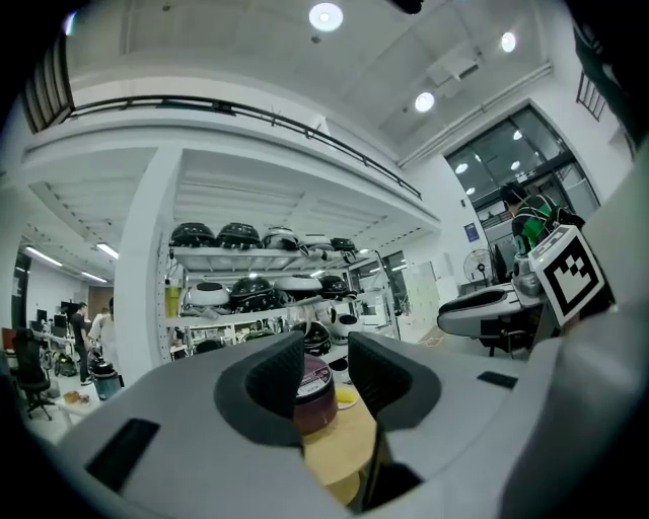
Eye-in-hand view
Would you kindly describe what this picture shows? A wide-angle view from a gripper shows a bright, high-ceilinged workspace with white shelves full of rounded black and white items, a few people, office chairs, and a black-and-white square marker on the right, with a dark reddish round container between the gripper's black pads.
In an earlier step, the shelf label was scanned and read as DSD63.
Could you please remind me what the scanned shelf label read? The shelf label read DSD63.
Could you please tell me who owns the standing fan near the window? The photo can't show that.
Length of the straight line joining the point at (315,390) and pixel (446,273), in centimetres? Approximately 456 cm.
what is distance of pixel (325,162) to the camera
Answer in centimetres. Approximately 160 cm.
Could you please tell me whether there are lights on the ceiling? Yes, there are.
